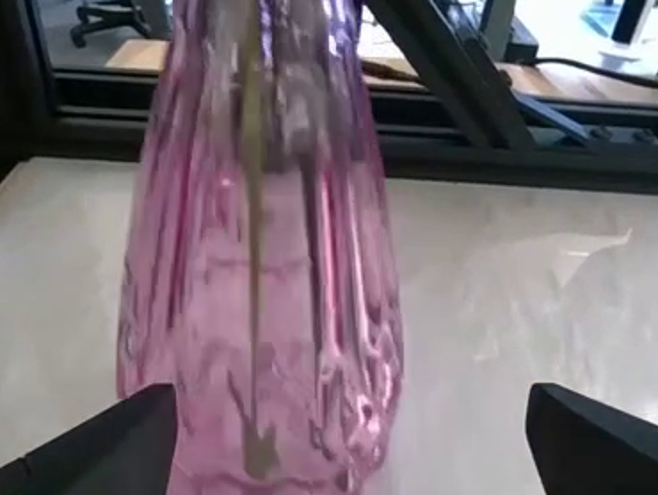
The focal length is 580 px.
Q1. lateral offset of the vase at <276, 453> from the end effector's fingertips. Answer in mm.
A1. Around 19 millimetres left.

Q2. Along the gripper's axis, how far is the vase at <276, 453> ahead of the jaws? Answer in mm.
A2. The vase at <276, 453> is 16 millimetres ahead.

